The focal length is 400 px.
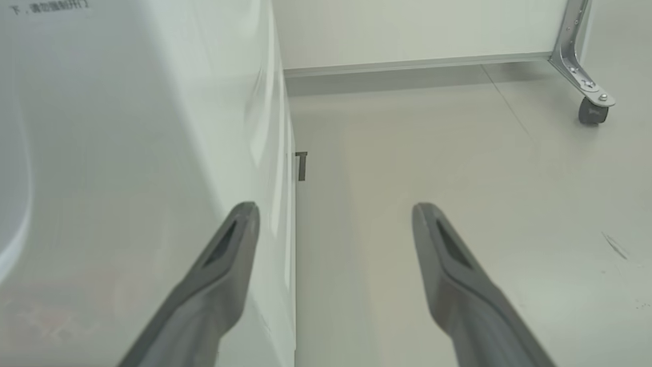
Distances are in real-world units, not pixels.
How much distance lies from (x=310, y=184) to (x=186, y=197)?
523 millimetres

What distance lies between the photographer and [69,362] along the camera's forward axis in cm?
34.2

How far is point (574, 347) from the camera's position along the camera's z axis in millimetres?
470

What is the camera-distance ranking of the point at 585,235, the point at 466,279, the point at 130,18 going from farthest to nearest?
1. the point at 585,235
2. the point at 130,18
3. the point at 466,279

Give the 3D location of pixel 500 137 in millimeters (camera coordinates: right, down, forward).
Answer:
(356, -94, 813)

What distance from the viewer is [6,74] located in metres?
0.167

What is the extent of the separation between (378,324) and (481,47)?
0.665 metres

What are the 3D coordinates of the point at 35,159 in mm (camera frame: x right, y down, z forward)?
(-149, -12, 196)

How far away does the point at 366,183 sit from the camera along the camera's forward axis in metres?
0.735

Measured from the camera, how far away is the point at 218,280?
0.079m

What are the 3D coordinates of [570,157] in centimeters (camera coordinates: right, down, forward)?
(46.3, -4.9, 74.7)

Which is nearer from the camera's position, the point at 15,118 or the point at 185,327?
the point at 185,327

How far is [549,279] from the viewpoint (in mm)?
548

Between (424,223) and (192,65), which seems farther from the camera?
(192,65)

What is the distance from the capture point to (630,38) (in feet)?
3.688

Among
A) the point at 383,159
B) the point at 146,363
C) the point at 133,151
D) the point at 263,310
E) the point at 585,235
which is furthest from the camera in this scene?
the point at 383,159

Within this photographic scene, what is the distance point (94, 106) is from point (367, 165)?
625 millimetres

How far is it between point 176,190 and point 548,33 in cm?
91.7

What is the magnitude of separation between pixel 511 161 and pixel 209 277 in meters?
0.771

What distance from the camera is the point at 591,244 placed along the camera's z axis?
58.9cm

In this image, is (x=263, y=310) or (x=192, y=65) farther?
(x=263, y=310)

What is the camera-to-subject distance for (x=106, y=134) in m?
0.190

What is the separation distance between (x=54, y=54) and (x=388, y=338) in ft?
1.524
